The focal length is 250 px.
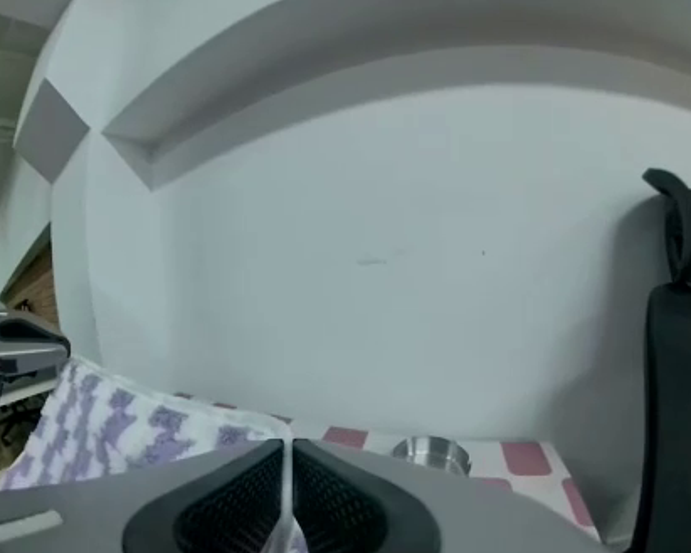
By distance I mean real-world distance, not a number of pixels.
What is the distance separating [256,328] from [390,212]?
338 mm

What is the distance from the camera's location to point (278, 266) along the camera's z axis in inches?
18.76

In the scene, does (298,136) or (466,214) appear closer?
(466,214)

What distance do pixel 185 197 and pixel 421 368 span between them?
0.645 m

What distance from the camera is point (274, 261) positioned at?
1.569 feet

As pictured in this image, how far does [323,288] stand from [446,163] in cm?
29.0

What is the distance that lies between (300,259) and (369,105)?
309mm

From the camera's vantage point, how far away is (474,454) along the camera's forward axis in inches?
11.94

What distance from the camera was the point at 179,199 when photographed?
0.553 meters

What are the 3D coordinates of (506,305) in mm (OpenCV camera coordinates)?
(252, 37, 376)

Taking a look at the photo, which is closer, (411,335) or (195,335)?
(411,335)

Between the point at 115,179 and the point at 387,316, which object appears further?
the point at 115,179

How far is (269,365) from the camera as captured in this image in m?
0.478

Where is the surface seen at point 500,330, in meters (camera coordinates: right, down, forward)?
(0.245, 0.076, 0.377)

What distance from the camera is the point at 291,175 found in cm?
47.0

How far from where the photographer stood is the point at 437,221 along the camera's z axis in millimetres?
406

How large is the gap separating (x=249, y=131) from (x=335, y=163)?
21.9cm

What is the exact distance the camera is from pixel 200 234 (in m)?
0.531

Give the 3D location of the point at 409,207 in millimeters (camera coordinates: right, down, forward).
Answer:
(104, -111, 417)

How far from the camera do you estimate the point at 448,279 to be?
40.0 cm

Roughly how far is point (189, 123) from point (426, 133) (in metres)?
0.570
